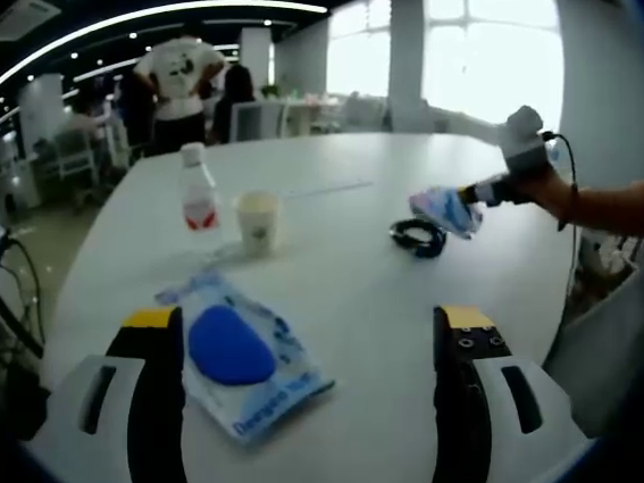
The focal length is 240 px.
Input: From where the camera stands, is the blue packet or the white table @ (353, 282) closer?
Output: blue packet
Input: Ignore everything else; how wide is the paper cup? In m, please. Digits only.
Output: 0.055
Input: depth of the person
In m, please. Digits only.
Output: 1.372
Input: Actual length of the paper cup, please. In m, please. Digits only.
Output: 0.090
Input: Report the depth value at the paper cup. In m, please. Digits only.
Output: 0.328
